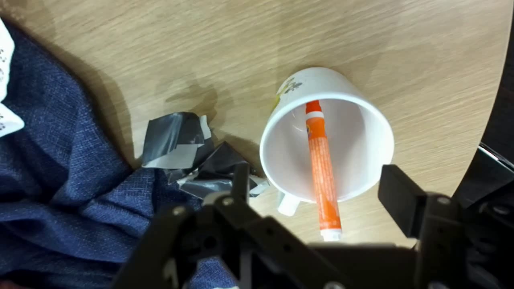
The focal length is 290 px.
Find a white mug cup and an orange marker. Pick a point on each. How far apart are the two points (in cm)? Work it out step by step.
White mug cup: at (327, 82), depth ≈ 20.9 cm
Orange marker: at (322, 172), depth ≈ 22.6 cm
Difference in the image plane ≈ 6.5 cm
Depth difference = 22.6 - 20.9 = 1.7 cm
Total distance = √(difference in the image plane² + depth difference²) = √(6.5² + 1.7²) = 6.7 cm
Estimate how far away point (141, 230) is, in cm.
33.5
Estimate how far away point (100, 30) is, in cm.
25.5
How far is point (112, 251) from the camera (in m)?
0.332
